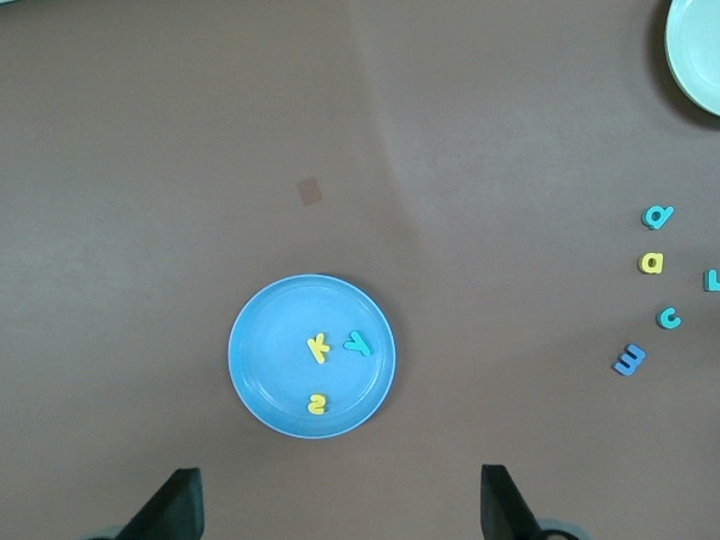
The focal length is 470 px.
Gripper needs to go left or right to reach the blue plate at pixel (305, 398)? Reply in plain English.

From the hand's current position, the blue plate at pixel (305, 398) is to the left.

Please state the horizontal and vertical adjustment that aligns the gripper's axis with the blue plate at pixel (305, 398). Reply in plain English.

To line the gripper up with the blue plate at pixel (305, 398) in its own frame, it should move 2.9 inches left and 3.9 inches down.

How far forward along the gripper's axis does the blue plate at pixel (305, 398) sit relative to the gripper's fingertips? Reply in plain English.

The approach depth from the fingertips to the blue plate at pixel (305, 398) is about 16.1 inches.

